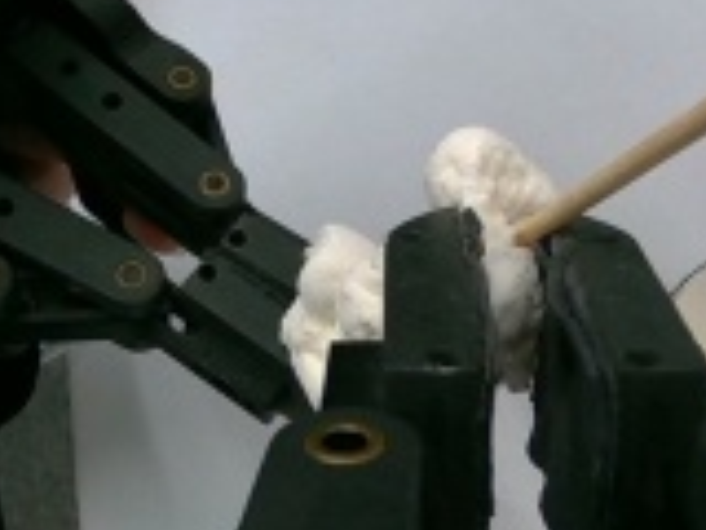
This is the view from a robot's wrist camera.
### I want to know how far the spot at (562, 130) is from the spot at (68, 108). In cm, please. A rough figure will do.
My estimate is 15 centimeters.

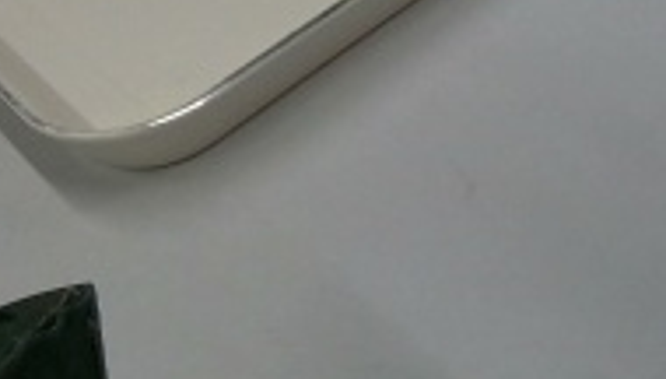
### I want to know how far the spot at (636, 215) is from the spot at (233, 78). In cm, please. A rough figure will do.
My estimate is 9 centimeters.

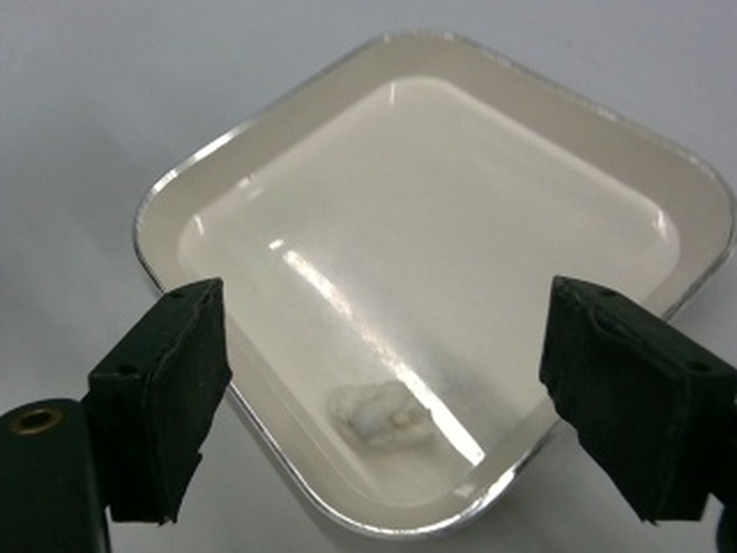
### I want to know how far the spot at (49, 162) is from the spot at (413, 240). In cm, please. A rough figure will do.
My estimate is 18 centimeters.

